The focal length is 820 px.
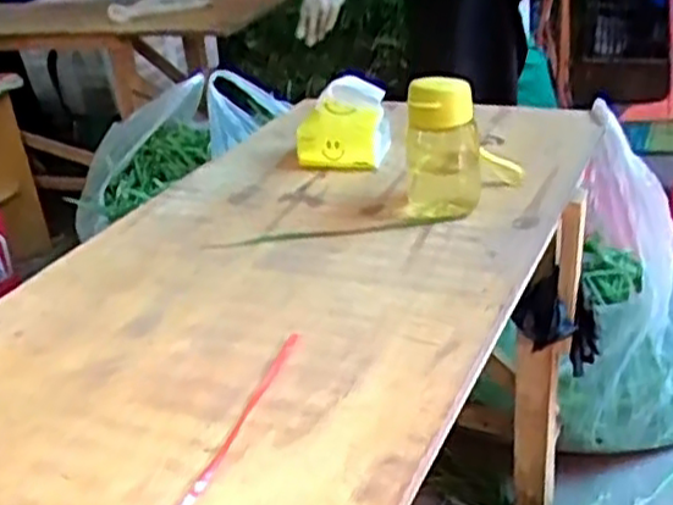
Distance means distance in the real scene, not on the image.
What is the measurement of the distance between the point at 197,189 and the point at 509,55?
111.5 centimetres

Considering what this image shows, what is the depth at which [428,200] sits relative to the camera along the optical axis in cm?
84.2

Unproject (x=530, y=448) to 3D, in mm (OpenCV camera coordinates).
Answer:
(278, 280, 1176)

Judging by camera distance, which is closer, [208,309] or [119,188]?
[208,309]

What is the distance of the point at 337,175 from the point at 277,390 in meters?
0.404

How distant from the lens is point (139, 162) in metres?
1.564

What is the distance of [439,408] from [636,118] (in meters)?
2.075

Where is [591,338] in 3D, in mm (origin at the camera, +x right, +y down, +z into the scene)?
(324, 109, 1046)

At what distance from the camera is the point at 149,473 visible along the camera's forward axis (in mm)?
533

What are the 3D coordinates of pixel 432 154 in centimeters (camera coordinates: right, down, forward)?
(9.9, -10.1, 84.3)

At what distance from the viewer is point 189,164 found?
60.80 inches

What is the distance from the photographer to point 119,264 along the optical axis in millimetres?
809

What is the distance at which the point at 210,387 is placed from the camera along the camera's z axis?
2.026 feet

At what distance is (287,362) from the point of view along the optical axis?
2.084ft

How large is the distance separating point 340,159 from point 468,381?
0.441m

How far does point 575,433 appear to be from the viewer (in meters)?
1.260

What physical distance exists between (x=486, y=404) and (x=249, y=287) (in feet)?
2.004

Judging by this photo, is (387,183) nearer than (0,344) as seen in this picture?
No

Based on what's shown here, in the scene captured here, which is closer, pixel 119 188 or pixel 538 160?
pixel 538 160

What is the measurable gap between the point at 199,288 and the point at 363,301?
6.14 inches

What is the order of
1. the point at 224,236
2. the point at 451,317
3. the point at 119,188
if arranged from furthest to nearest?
the point at 119,188 > the point at 224,236 > the point at 451,317

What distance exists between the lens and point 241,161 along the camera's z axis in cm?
107.6

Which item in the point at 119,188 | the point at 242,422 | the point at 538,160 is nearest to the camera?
the point at 242,422
